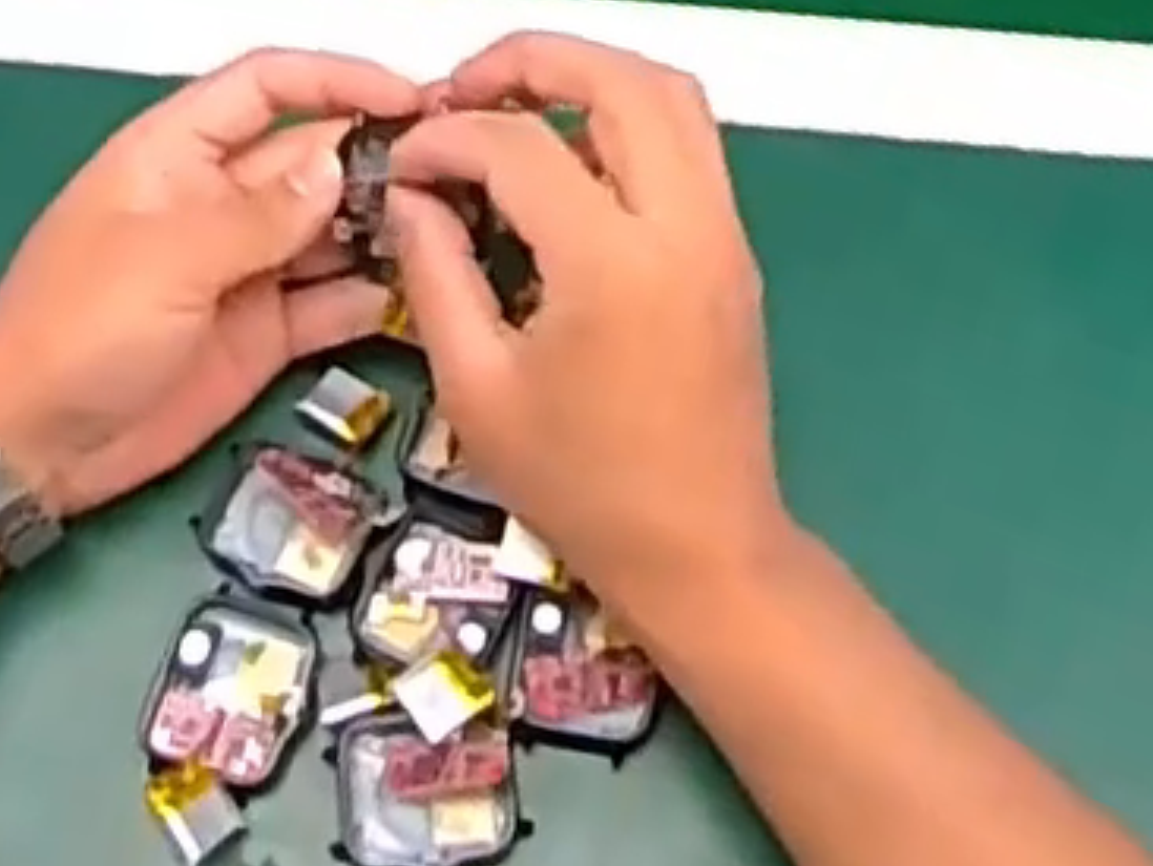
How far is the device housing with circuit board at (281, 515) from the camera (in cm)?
48.4
